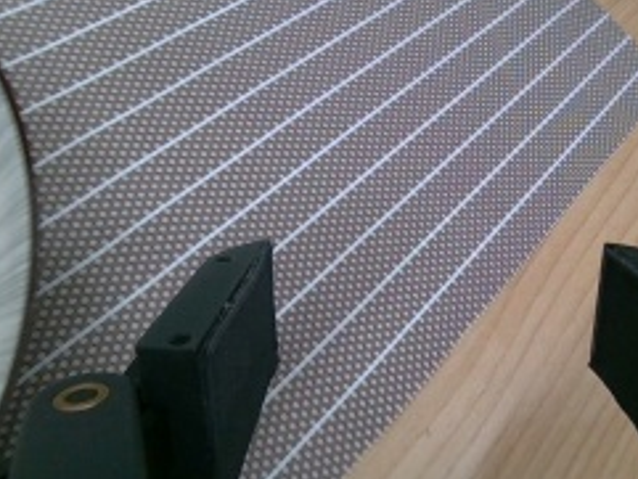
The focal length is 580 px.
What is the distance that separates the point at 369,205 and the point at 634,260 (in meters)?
0.084

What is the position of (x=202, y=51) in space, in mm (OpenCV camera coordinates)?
(-32, -52, 166)

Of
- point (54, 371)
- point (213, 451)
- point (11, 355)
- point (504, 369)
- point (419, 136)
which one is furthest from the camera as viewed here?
point (419, 136)

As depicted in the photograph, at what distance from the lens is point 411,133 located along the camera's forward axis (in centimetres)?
17.5

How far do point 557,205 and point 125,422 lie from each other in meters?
0.155

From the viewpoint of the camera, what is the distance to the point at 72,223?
14.0 centimetres

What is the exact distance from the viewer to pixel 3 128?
113 mm

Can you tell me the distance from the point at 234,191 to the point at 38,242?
0.185ft

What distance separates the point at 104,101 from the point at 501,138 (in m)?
0.118

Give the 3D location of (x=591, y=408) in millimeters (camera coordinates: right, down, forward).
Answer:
(78, 49, 156)

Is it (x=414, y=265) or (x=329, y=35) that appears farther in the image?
(x=329, y=35)

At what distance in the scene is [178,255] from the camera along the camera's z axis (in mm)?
143

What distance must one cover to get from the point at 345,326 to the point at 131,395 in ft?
0.271

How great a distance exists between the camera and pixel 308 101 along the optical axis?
0.556ft

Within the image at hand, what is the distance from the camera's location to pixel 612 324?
3.59 inches

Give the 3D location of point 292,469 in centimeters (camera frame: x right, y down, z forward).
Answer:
(-0.6, 5.3, 13.1)

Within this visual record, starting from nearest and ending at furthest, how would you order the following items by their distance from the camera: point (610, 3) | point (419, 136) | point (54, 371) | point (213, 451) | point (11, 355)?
1. point (213, 451)
2. point (11, 355)
3. point (54, 371)
4. point (419, 136)
5. point (610, 3)

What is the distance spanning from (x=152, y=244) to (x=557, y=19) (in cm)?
17.2

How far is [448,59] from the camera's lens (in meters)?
0.190

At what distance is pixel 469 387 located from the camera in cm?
14.9

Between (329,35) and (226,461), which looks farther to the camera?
(329,35)

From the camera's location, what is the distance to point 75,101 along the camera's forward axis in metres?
0.151

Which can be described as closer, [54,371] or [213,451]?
[213,451]
